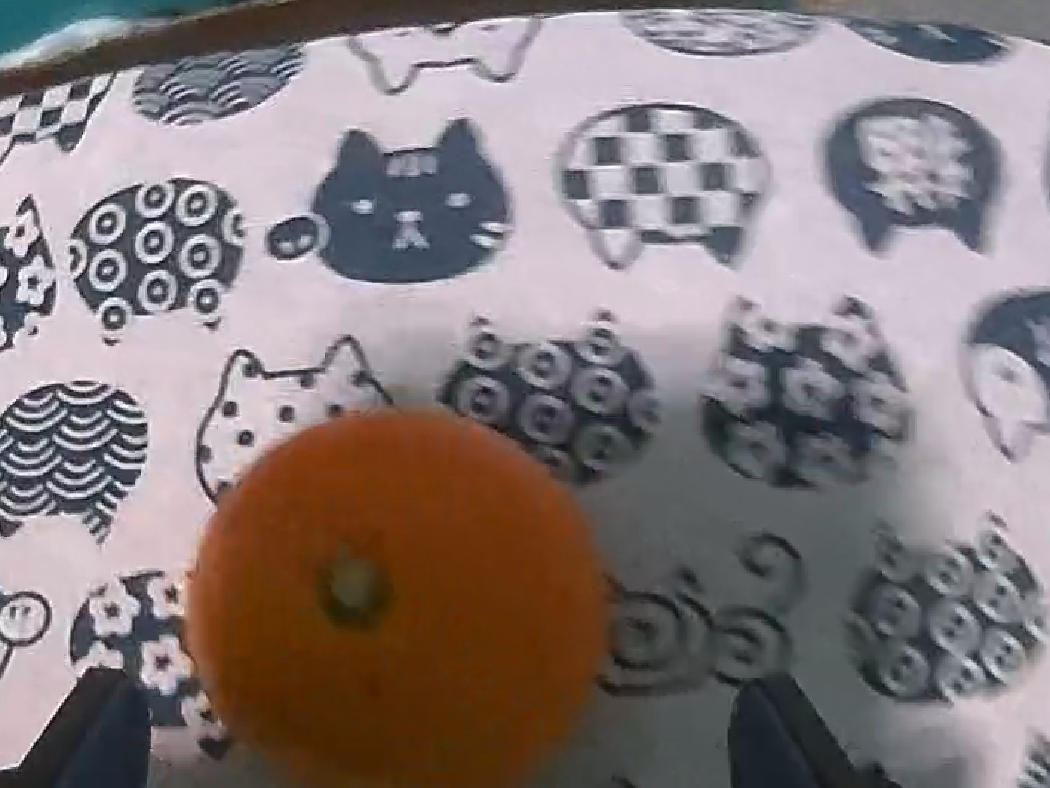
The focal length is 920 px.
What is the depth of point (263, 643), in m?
0.118
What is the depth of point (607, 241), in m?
0.174
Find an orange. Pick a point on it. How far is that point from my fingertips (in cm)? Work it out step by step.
Where the fingertips would meet: at (447, 704), depth ≈ 12.9 cm
Orange: at (398, 606), depth ≈ 11.4 cm
Forward = object depth - fingertip depth = 11.4 - 12.9 = -1.5 cm
Right of the fingertips ≈ -0.6 cm
Down from the fingertips ≈ -1.7 cm
Straight-line distance = √(forward² + right² + down²) = √((-1.5)² + (-0.6)² + (-1.7)²) = 2.3 cm
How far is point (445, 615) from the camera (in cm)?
11.5
